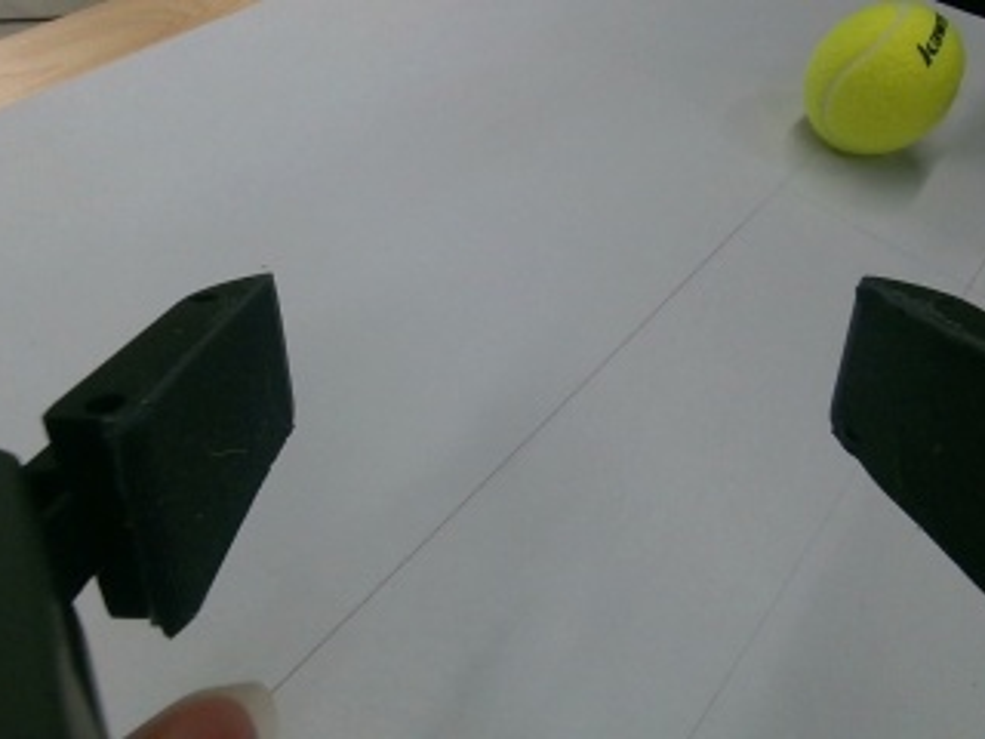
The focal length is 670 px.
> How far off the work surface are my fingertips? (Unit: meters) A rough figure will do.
0.11
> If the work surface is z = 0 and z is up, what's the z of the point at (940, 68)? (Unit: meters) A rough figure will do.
0.05
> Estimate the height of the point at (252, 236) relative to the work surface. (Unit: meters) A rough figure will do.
0.00
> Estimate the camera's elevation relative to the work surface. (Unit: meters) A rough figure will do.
0.20
